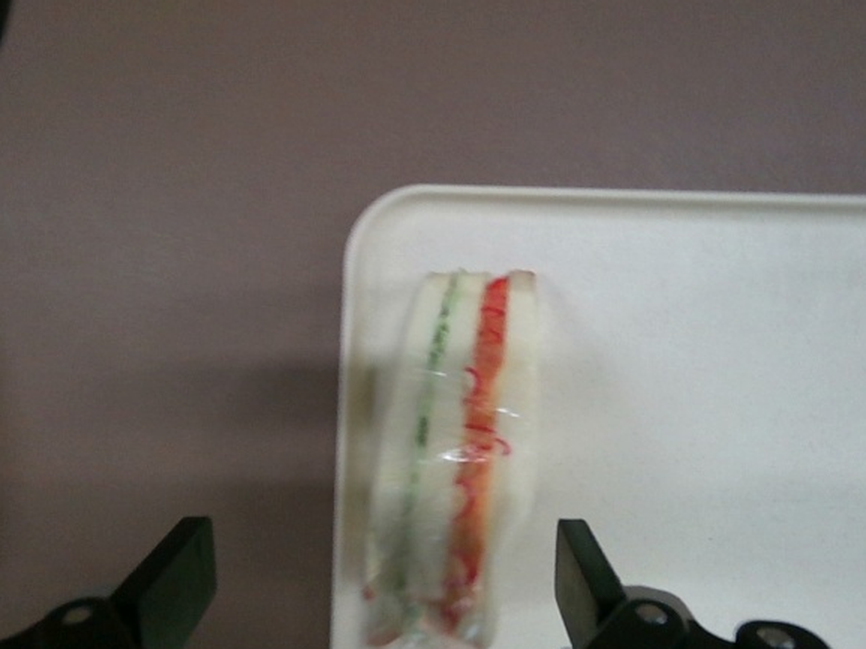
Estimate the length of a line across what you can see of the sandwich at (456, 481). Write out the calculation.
True size ≈ 6.9 cm
Opposite edges: (372, 475), (533, 488)
Apparent size = √((533 − 372)² + (488 − 475)²) = 162 px
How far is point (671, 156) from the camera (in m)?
0.24
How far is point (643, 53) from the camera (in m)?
0.24
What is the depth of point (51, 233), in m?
0.29
